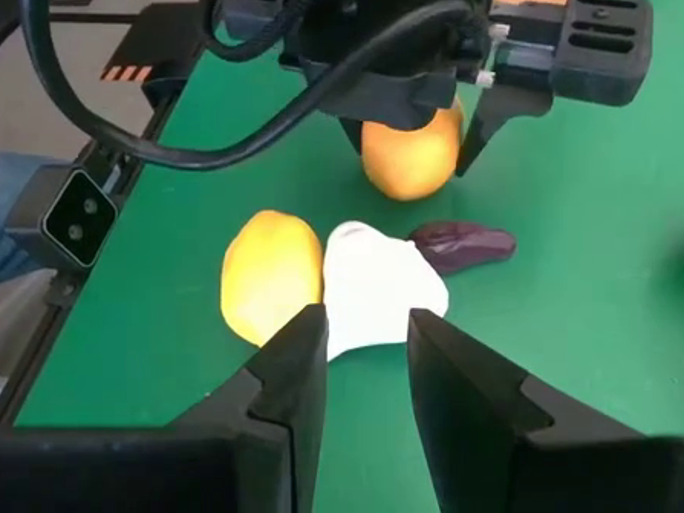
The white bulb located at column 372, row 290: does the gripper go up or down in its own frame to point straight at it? down
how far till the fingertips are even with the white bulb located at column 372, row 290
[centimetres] 9.3 centimetres
